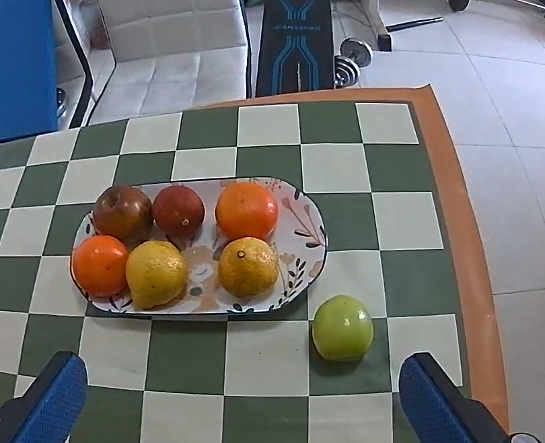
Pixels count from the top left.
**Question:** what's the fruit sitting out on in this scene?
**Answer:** a table with a checkered top

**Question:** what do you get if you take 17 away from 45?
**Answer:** 45 minus 17 is 28.

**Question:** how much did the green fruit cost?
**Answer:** i can't tell its price from a photo.

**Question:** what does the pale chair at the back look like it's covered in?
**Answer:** it seems to be covered in white leather or something like it.

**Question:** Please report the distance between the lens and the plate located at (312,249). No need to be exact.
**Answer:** 41 cm

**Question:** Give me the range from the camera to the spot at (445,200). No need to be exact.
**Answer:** 46 cm

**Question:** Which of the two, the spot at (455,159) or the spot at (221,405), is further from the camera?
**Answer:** the spot at (455,159)

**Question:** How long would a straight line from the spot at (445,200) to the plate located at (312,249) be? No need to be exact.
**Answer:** 18 cm

